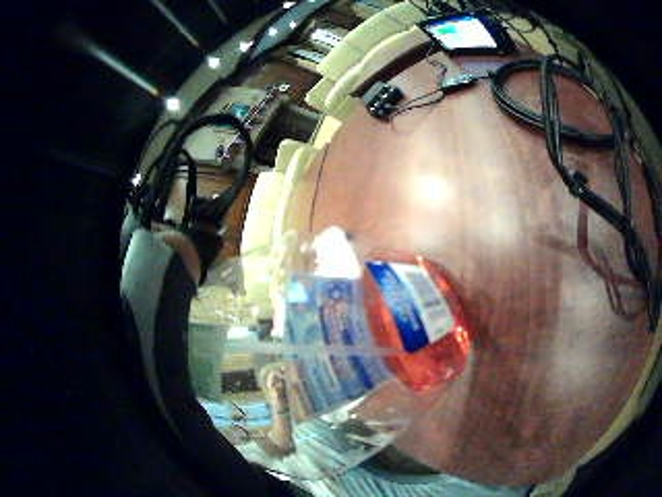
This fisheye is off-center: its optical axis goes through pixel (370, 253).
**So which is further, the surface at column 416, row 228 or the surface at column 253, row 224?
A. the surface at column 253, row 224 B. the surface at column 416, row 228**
A. the surface at column 253, row 224

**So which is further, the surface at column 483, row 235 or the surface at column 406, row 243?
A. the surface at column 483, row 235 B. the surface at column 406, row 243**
B. the surface at column 406, row 243

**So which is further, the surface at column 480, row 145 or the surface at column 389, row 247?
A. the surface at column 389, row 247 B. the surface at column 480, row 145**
A. the surface at column 389, row 247

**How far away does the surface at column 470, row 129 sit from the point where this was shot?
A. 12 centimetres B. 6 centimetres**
A. 12 centimetres

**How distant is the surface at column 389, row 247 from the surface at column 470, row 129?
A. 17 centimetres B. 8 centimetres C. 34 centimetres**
A. 17 centimetres

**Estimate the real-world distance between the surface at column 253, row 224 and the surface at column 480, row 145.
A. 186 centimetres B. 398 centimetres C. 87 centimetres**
A. 186 centimetres

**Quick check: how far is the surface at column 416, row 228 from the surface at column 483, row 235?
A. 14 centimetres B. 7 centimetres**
B. 7 centimetres

